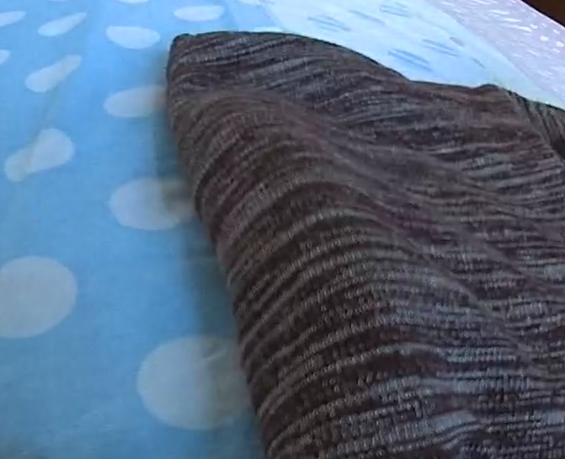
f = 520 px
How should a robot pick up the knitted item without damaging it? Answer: Pinch a fold of it gently and lift slowly, so the knit doesn't snag or stretch.
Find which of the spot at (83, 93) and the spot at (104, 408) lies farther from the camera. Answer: spot at (83, 93)
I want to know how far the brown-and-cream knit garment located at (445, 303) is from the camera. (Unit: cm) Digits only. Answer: 11.9
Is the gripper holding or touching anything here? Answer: No gripper is visible in the photo, and nothing is seen being held.
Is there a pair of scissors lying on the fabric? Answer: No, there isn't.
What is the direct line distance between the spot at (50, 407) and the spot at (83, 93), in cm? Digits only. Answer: 15.9
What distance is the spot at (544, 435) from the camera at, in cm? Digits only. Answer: 11.4
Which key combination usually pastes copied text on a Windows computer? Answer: Ctrl + V
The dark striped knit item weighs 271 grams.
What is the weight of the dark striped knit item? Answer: 271 grams
